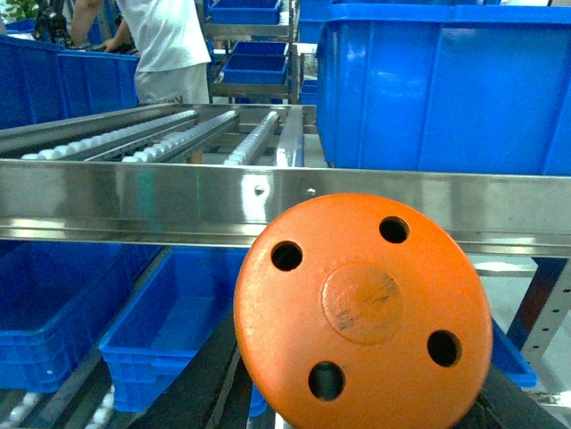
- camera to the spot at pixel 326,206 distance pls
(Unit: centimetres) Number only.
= 7.1
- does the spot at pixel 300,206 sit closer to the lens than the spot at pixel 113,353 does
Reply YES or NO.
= YES
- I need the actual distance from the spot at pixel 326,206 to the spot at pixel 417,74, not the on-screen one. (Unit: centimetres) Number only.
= 34.6
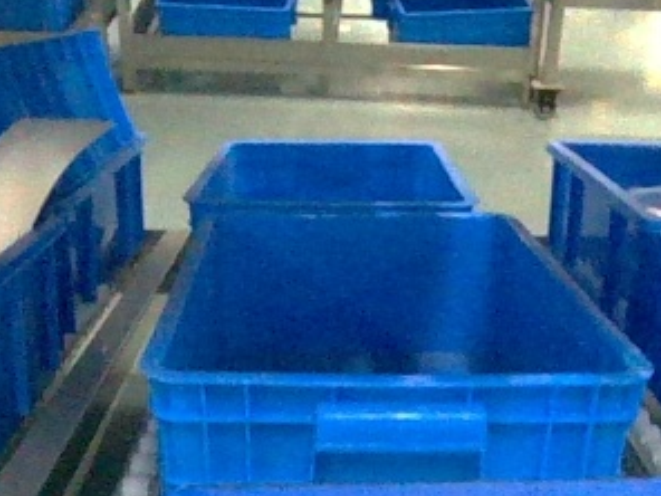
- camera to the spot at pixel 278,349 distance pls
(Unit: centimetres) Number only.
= 98.2
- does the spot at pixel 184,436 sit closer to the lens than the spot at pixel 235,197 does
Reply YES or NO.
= YES
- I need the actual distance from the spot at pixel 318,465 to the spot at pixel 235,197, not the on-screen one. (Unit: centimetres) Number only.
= 86.2
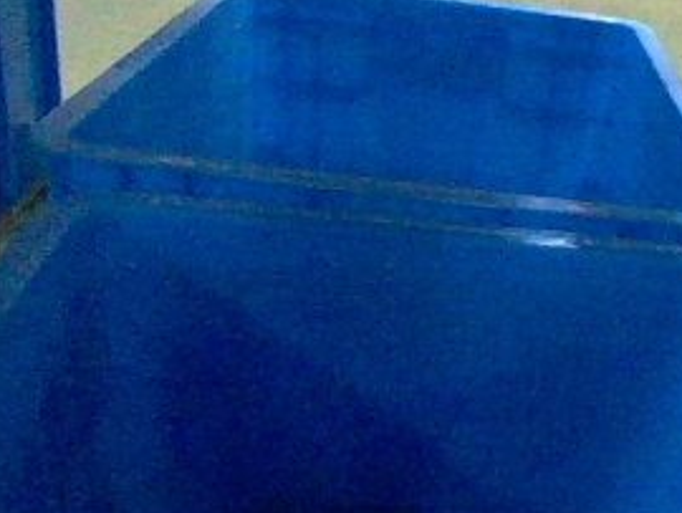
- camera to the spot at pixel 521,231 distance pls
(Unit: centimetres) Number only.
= 41.9
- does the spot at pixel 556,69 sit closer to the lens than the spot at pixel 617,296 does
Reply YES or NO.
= NO
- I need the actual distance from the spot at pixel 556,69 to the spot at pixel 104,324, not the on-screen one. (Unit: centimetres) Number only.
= 50.2
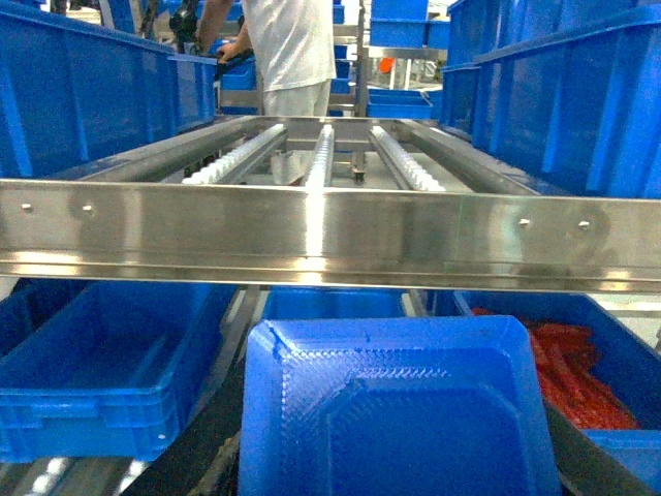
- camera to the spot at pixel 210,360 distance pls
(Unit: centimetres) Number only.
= 102.5
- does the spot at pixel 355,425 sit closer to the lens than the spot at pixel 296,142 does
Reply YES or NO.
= YES
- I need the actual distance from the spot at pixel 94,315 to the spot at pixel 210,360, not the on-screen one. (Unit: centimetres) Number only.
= 32.8
